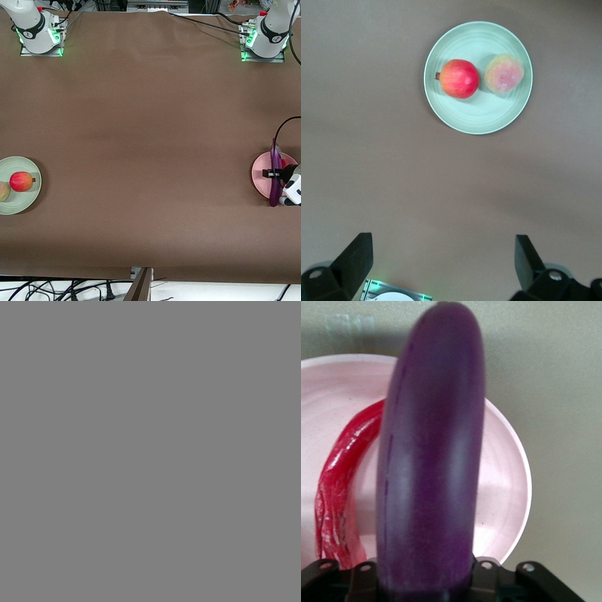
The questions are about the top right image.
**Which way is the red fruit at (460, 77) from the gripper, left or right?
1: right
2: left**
1

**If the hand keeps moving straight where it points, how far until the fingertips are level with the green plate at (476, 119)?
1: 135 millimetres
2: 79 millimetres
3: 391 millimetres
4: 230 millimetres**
3

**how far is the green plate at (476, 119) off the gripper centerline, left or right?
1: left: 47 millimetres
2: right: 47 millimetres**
2

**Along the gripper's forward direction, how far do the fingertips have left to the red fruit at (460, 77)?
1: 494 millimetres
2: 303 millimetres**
2

